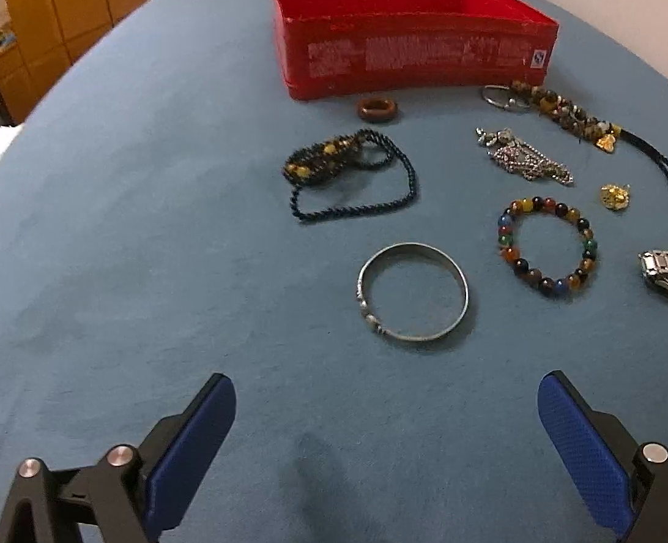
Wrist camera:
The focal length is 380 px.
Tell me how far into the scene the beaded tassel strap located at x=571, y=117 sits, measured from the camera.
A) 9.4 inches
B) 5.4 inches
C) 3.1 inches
A
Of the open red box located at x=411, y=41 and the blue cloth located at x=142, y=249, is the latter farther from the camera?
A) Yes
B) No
B
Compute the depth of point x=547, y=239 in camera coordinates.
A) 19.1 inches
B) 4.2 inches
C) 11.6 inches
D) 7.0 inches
D
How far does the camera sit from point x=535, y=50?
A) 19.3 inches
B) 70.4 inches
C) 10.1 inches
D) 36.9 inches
C
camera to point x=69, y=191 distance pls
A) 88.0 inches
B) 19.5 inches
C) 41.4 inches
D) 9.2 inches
D
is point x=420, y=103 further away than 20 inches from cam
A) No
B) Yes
A
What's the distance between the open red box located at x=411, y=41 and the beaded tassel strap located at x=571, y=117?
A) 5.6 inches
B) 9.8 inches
A
